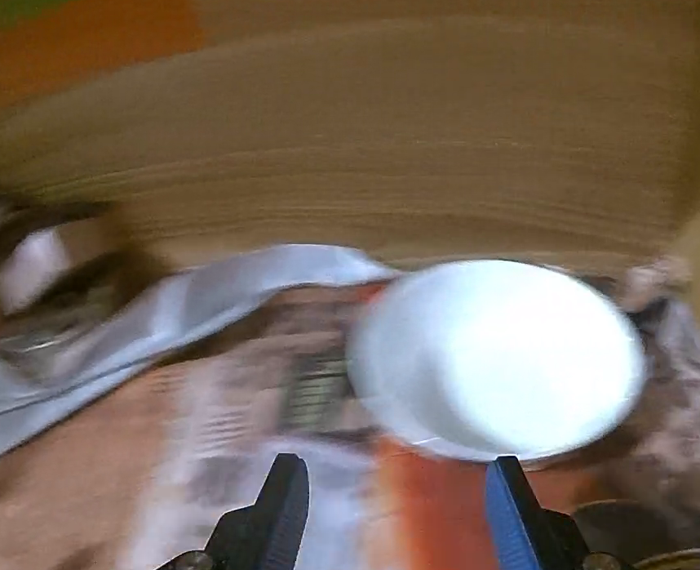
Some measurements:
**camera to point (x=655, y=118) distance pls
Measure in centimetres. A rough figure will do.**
27

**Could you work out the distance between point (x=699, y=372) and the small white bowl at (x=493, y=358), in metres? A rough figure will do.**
0.14

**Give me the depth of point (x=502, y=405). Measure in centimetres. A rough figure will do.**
27

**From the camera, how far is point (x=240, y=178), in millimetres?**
347

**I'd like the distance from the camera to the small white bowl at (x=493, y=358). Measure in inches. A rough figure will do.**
12

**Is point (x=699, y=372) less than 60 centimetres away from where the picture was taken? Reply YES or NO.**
YES.

